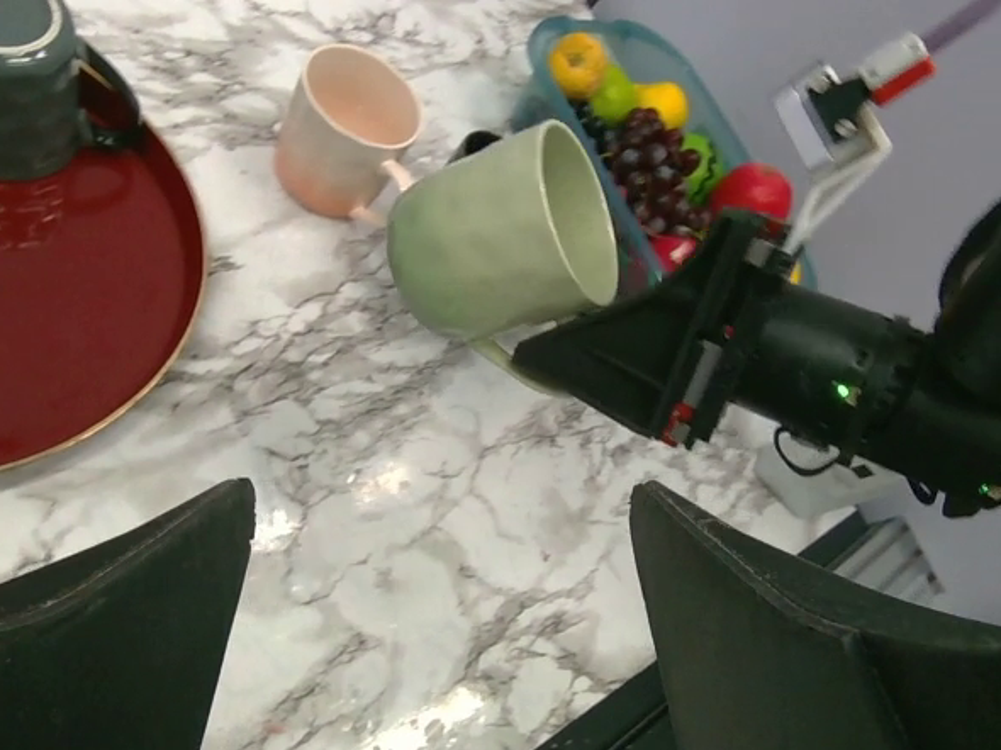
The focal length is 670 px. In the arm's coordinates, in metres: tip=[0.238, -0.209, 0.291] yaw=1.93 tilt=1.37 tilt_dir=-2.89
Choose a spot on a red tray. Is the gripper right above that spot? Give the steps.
Red tray: at (24, 340)
Going straight down, the gripper lands at: (217, 646)
Gap right in the image ≈ -0.132 m
Gap up in the image ≈ 0.153 m
Image right, in the arm's axes = (cos(yaw), sin(yaw)) = (cos(1.93), sin(1.93)) = (-0.352, 0.936)
Image up, in the arm's axes = (-sin(yaw), cos(yaw)) = (-0.936, -0.352)
Move = gap right × image right + gap up × image up = -0.132 × (-0.352, 0.936) + 0.153 × (-0.936, -0.352) = (-0.097, -0.177) m
New position = tip + move = (0.238, -0.209) + (-0.097, -0.177) = (0.141, -0.386) m
Distance to move = √((-0.097)² + (-0.177)²) = 0.202 m
Lined up (within 0.02 m)? 0.202 ≥ 0.02, so no
